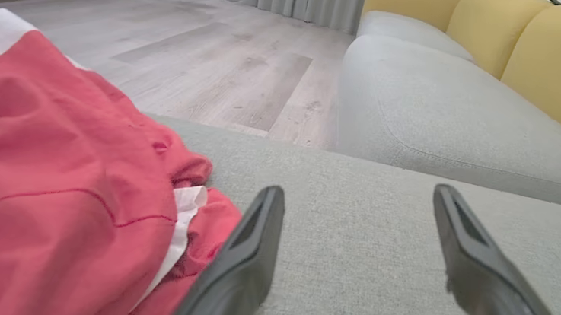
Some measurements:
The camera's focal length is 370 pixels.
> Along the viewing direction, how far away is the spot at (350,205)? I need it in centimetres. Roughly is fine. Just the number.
32
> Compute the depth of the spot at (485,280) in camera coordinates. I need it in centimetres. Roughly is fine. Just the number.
7
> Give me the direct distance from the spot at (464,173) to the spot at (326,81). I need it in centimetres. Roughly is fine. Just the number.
147
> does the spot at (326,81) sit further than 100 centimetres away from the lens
Yep.
